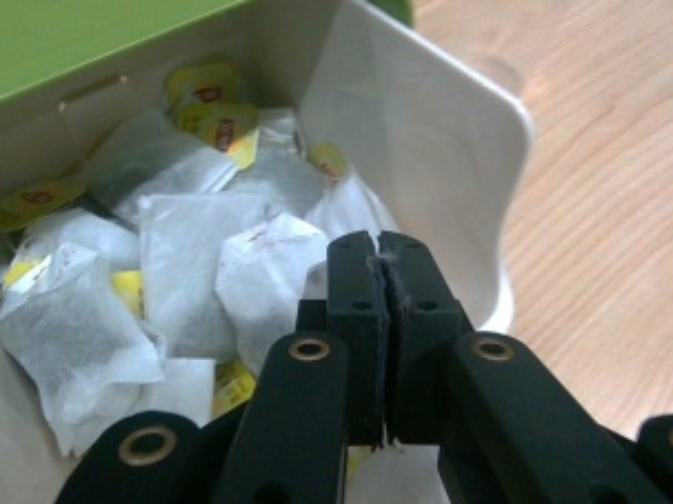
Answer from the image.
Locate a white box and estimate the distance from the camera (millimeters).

column 436, row 136, 136 millimetres

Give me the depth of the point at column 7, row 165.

roughly 163 millimetres

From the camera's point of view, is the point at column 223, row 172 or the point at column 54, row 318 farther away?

the point at column 223, row 172

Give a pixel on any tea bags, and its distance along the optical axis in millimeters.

column 181, row 267, 149 millimetres

